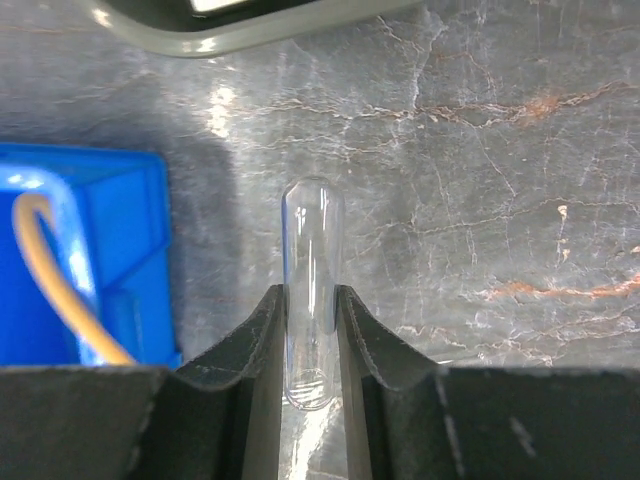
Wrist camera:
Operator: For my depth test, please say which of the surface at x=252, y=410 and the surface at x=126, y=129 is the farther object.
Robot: the surface at x=126, y=129
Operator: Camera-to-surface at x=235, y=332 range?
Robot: 96 mm
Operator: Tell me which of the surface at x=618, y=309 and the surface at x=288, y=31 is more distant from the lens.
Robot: the surface at x=618, y=309
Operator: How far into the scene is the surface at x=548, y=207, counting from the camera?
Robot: 208 mm
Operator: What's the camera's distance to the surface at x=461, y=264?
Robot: 225 mm
